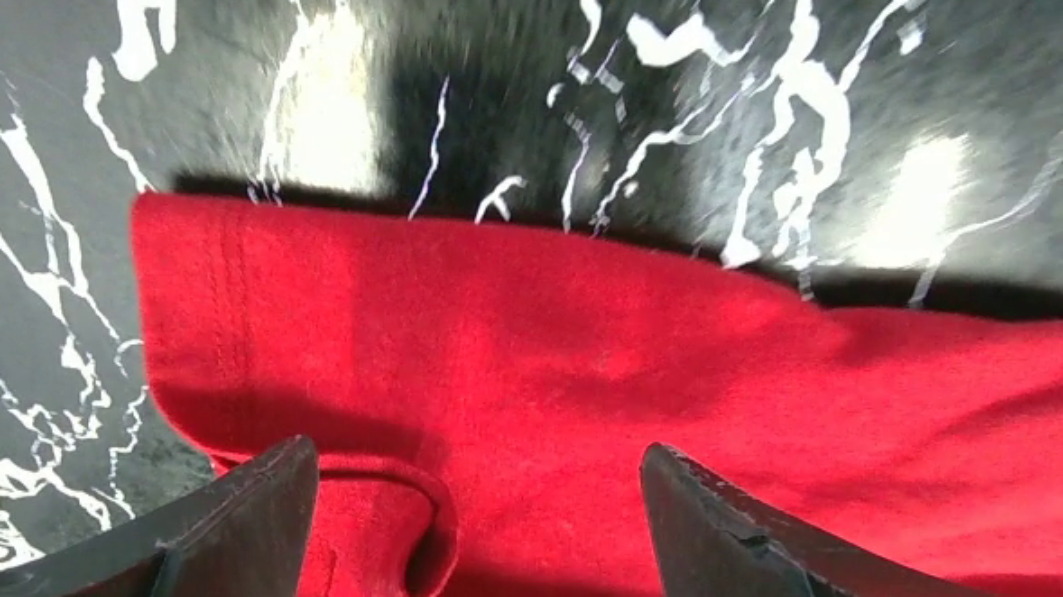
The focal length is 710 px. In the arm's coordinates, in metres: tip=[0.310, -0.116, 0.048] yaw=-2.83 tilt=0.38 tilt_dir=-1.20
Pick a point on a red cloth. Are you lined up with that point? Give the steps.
Red cloth: pixel (482, 376)
Where the gripper would land: (483, 393)
Gap right in the image ≈ -0.001 m
Gap up in the image ≈ 0.004 m
Image right, in the arm's axes = (cos(yaw), sin(yaw)) = (cos(-2.83), sin(-2.83)) = (-0.952, -0.307)
Image up, in the arm's axes = (-sin(yaw), cos(yaw)) = (0.307, -0.952)
Move = gap right · image right + gap up · image up = -0.001 · (-0.952, -0.307) + 0.004 · (0.307, -0.952) = (0.002, -0.004) m
New position = tip + move = (0.310, -0.116) + (0.002, -0.004) = (0.312, -0.120) m
Length of the move = √(0.002² + (-0.004)²) = 0.004 m
Lined up (within 0.02 m)? 0.004 < 0.02, so yes
